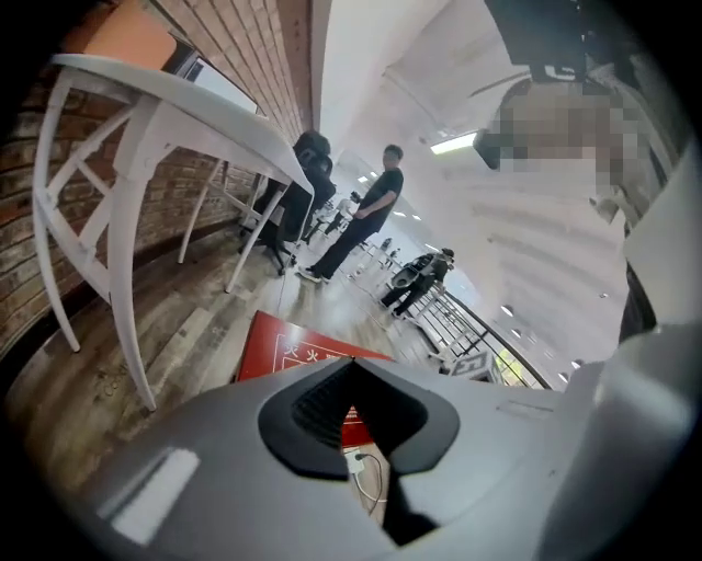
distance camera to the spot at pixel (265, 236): 1.26 metres.
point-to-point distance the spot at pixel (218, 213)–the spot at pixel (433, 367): 3.23 metres.
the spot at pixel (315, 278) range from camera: 1.89 metres.
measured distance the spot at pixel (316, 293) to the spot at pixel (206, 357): 1.20 metres.
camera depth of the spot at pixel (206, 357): 0.52 metres.
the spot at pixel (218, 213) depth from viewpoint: 1.12 metres.
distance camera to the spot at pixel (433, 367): 2.19 metres.
